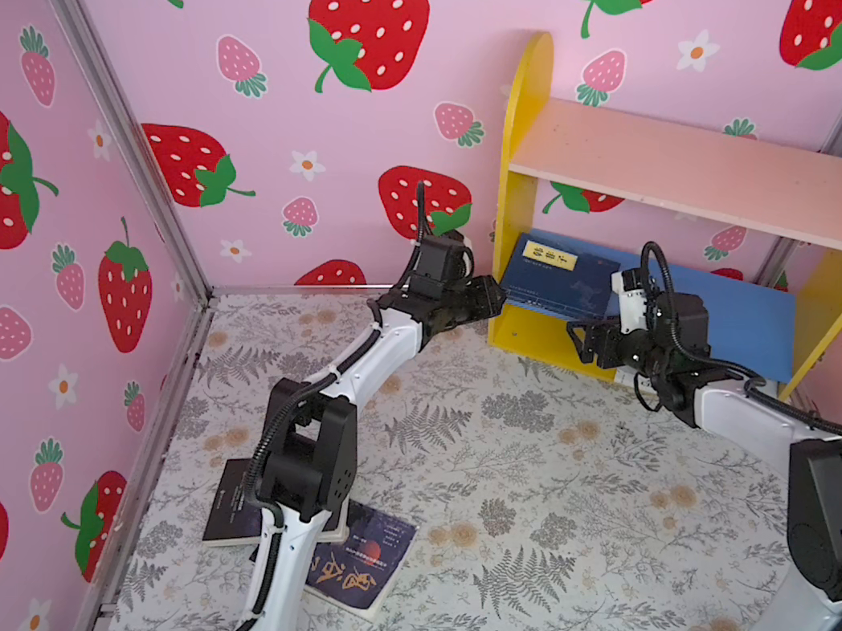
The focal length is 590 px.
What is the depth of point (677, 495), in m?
0.95
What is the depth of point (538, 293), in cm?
100.2
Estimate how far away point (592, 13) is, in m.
0.87
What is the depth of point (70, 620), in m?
0.86
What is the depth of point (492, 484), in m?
0.96
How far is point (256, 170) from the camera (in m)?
1.07
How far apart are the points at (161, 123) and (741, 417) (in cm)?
98.4
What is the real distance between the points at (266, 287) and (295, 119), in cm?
41.6
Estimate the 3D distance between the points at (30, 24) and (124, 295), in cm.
40.7
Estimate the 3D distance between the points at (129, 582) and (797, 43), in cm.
129.3
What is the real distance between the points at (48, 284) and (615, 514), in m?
0.90
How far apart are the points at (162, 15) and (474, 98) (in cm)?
47.9
